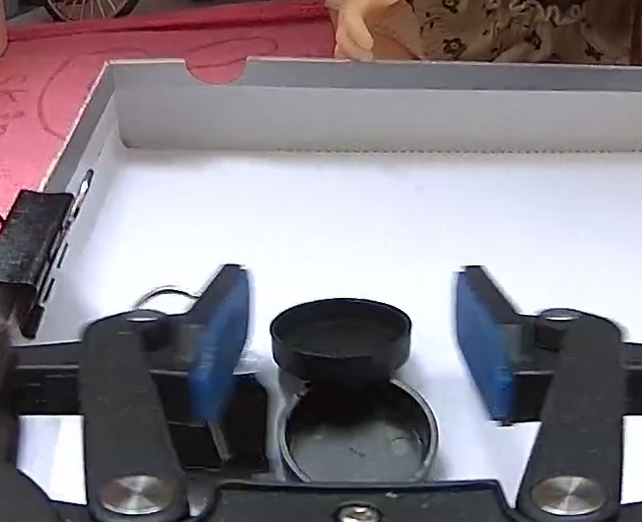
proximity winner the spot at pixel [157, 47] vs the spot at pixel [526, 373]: spot at pixel [526, 373]
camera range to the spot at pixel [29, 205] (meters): 0.174
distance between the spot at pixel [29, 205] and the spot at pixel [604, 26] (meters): 0.237
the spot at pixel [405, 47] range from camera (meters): 0.278
